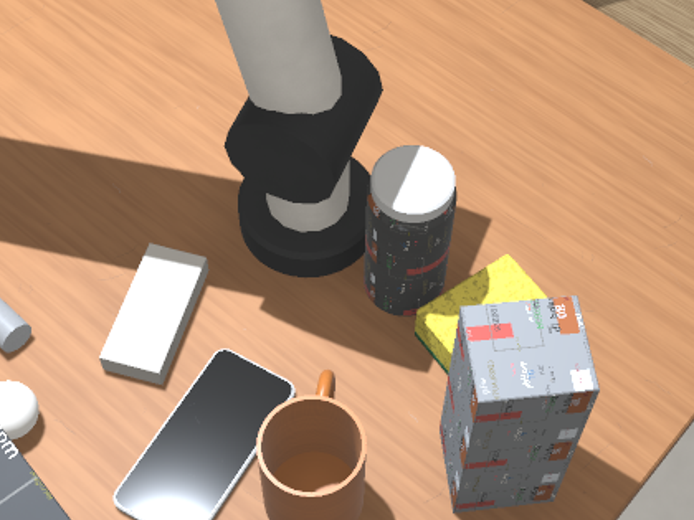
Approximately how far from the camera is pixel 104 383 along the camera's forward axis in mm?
950

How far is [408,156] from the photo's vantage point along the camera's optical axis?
88.0cm

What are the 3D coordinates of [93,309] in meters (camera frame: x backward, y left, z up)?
(-0.983, 0.198, -0.039)

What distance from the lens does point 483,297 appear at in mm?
947

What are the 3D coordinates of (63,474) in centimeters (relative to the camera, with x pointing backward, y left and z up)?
(-91.1, 20.5, -15.6)

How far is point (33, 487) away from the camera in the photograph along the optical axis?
59.9 centimetres

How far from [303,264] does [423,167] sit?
0.15 m

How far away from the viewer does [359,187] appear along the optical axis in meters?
1.00

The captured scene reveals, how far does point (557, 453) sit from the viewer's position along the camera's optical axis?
820 mm

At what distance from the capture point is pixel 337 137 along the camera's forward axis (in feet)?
2.87

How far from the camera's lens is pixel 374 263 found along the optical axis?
931mm
